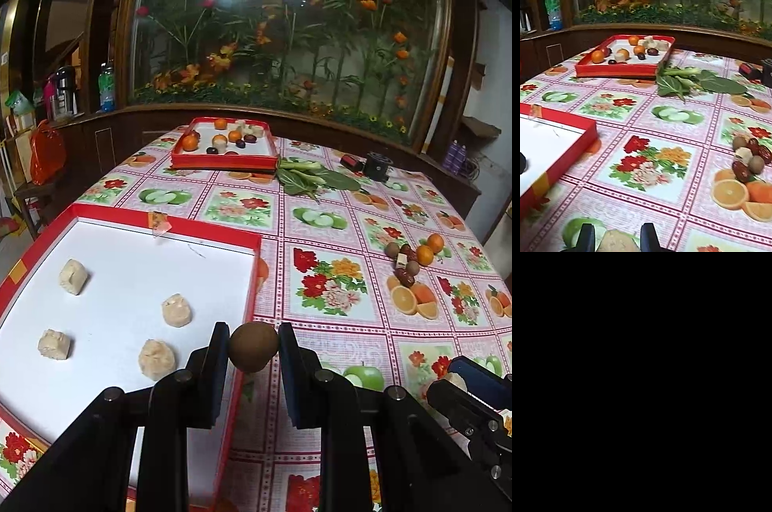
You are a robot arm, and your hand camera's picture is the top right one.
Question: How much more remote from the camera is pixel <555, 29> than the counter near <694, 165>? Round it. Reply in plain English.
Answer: Approximately 4 ft.

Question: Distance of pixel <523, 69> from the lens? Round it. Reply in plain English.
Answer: About 5 ft from the camera.

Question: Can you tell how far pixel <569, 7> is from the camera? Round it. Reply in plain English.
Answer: 5 ft from the camera.

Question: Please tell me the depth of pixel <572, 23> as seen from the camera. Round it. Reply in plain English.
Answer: Somewhere near 5 ft.

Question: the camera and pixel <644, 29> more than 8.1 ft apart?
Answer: No.

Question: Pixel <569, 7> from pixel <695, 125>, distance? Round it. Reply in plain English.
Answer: Around 5 ft, point to point.

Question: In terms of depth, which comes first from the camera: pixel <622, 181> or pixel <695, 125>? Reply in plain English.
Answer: Looks like pixel <622, 181>.

